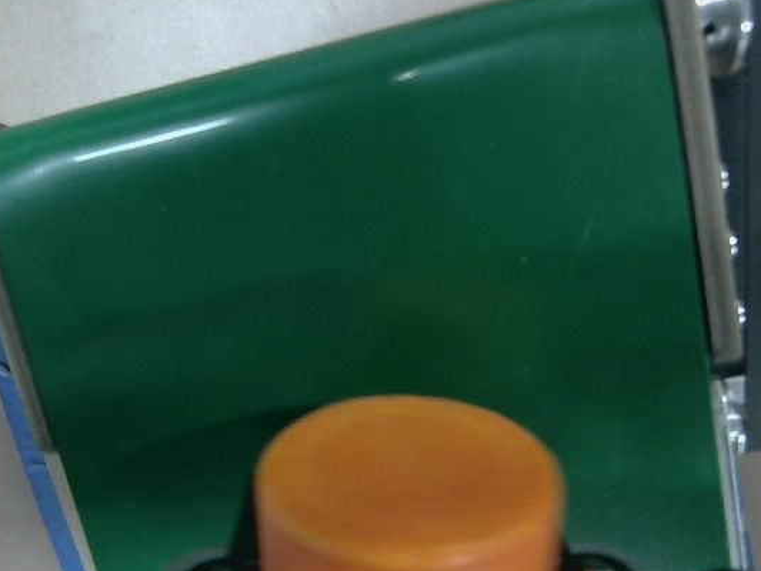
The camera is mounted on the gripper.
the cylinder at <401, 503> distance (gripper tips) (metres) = 0.042
